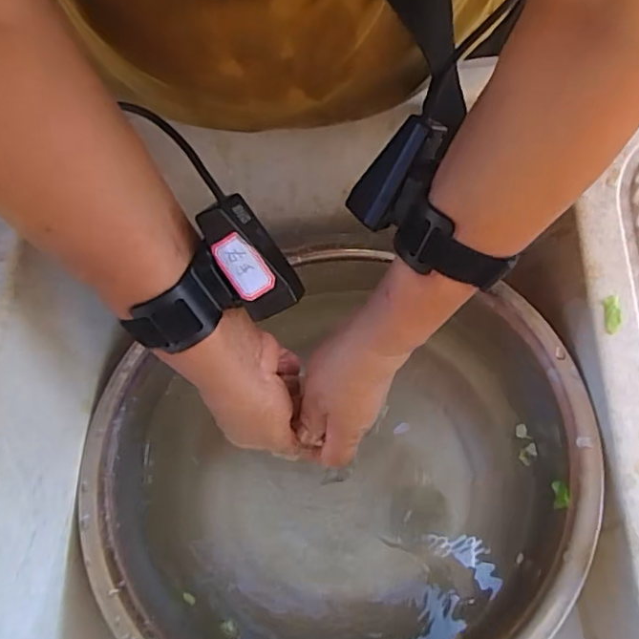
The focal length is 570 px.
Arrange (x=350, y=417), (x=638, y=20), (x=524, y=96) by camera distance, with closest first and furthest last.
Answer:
(x=638, y=20), (x=524, y=96), (x=350, y=417)

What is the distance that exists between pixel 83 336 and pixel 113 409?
57mm

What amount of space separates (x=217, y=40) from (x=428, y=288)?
160 millimetres

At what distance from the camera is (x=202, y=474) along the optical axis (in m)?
0.447

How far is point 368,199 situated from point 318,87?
0.235ft

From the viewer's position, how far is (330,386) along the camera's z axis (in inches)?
14.42

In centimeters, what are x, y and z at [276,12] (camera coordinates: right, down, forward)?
(-1.8, -13.8, 26.6)

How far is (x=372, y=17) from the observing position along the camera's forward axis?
0.902 feet

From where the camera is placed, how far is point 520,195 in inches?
10.28

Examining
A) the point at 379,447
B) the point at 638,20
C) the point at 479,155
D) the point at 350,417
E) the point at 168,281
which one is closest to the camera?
the point at 638,20

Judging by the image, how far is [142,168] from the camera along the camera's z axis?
308 millimetres

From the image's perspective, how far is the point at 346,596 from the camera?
38.3 centimetres

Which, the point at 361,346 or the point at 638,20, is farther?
the point at 361,346

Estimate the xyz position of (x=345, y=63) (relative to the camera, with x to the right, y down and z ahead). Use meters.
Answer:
(0.014, -0.127, 0.289)

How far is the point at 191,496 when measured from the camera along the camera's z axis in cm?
43.9

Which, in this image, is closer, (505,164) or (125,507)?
(505,164)

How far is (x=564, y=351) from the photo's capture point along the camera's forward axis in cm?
39.1

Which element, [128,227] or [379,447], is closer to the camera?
[128,227]

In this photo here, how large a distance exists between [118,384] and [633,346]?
36.0cm

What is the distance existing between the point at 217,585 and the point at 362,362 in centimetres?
19.3

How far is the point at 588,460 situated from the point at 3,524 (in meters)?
0.347

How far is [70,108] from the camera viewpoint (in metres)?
0.275

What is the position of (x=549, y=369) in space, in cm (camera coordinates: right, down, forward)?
(16.4, 3.6, 39.4)
